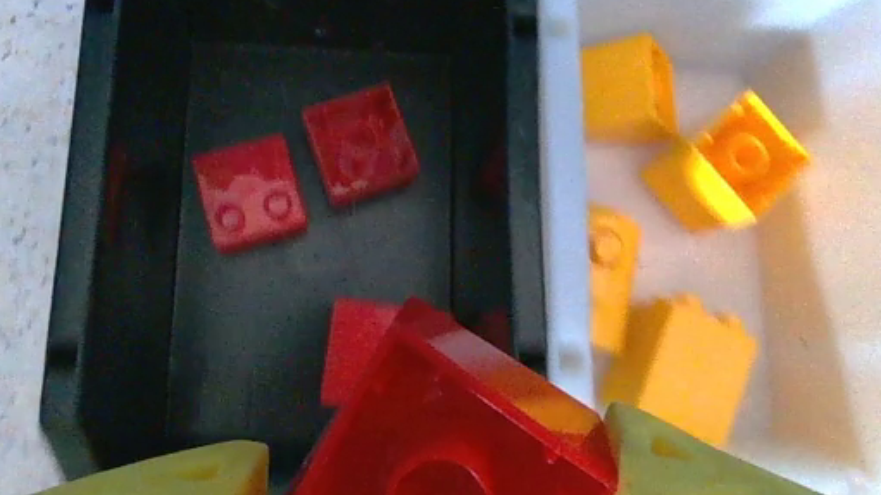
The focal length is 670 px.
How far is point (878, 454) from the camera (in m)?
0.200
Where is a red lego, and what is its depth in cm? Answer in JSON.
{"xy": [450, 487], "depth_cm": 7.7}
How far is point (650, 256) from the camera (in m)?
0.254
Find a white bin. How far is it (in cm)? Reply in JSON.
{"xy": [819, 25], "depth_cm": 22.8}
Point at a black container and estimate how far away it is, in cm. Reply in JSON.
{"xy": [237, 12], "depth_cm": 22.7}
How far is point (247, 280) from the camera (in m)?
0.237
